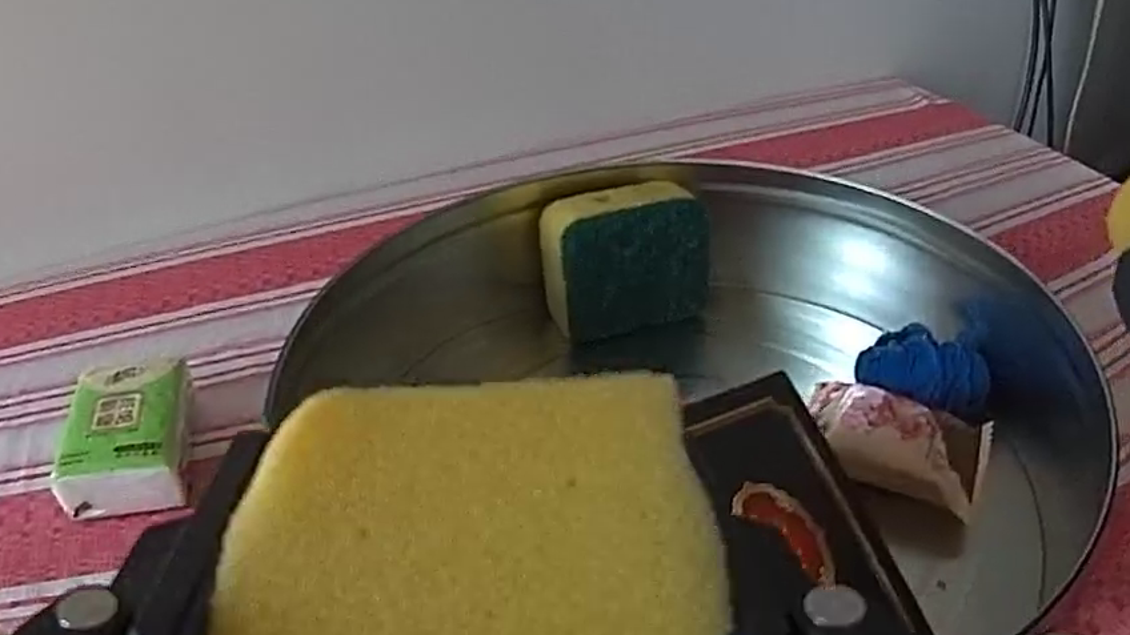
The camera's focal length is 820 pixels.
If this photo were rotated 180 degrees, which would then sit nearer the bottom edge, the yellow-green sponge or the blue cloth ball?
1. the blue cloth ball 2. the yellow-green sponge
2.
Pushing the pink packet at x=897, y=446 over toward the yellow-green sponge: right or left, camera view?
1. right 2. left
2.
Using pixel coordinates with the origin at the top-left corner, does the green tissue pack have a smaller x value than the blue cloth ball?
1. no 2. yes
2.
If the robot clears objects from left to right in the image, which does it pick first, the yellow-green sponge or the green tissue pack?
1. the green tissue pack 2. the yellow-green sponge
1.
If this photo were rotated a quarter turn clockwise, which part would the round metal tin at x=1070, y=346 end up in, top or bottom?
1. top 2. bottom
2.
Measuring x from the photo's centre, increasing to the left, is the pink packet at x=897, y=446's horizontal error negative or positive?
1. positive 2. negative
2.
